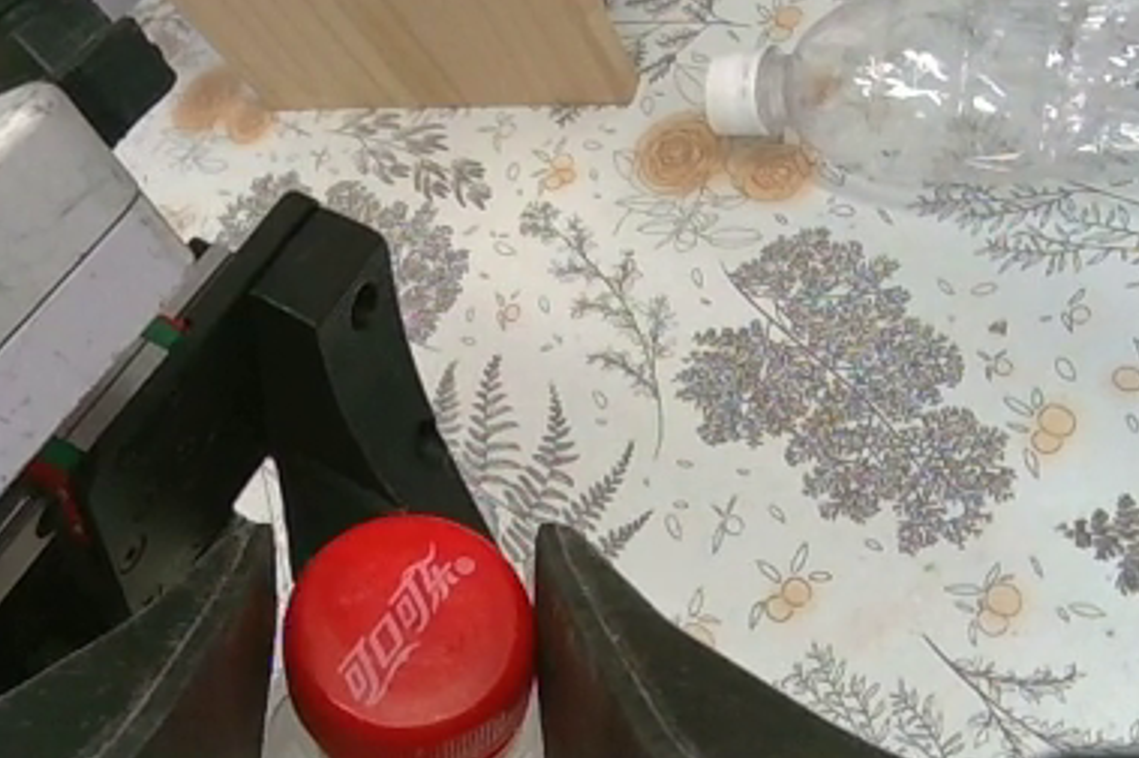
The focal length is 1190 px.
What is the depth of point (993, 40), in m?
0.378
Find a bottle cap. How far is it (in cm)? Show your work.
Pixel: (734, 73)
Endpoints: (737, 52), (737, 133)
Size in the image = 133 - 52 = 81 px
Physical size ≈ 2.9 cm
Depth = focal length · physical size / size in the image = 1190 · 2.9 / 81 = 42.6 cm
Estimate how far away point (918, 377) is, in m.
0.392
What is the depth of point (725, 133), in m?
0.444
